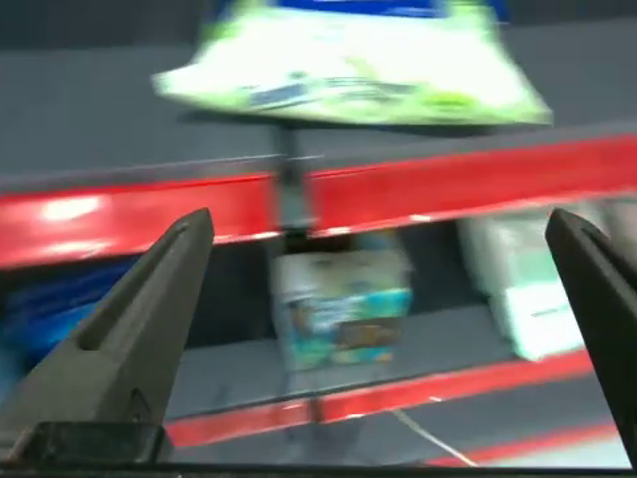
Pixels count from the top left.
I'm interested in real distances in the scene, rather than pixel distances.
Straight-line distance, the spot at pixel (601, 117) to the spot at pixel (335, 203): 18.4cm.
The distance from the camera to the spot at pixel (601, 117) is 27.1cm.
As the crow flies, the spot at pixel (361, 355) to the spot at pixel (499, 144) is 40.2cm.
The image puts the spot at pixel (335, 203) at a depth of 25.9cm.
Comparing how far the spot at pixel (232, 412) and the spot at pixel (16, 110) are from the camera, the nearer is the spot at pixel (16, 110).
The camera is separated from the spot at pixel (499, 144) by 25.7cm.
